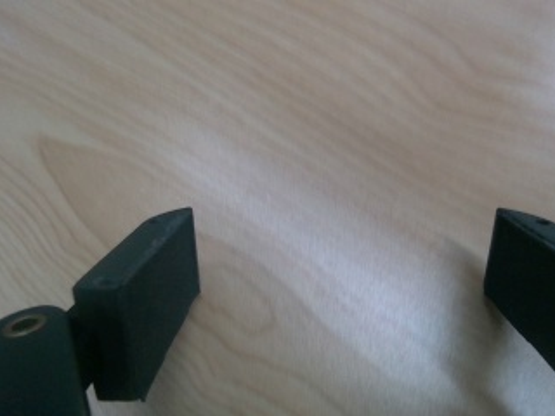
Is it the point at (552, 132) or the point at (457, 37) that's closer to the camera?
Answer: The point at (552, 132).
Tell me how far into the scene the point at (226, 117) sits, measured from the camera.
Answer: ~5.3 inches.
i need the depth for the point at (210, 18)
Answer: ~6.4 inches.
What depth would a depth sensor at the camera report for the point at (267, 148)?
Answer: ~5.0 inches.
